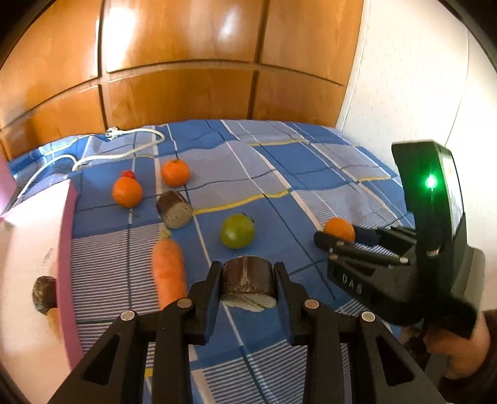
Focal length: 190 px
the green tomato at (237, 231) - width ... 3.2 cm.
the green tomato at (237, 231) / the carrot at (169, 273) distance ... 6.9 cm.
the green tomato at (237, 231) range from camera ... 16.9 cm.
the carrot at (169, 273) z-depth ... 13.2 cm.
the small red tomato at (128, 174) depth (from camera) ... 21.1 cm.
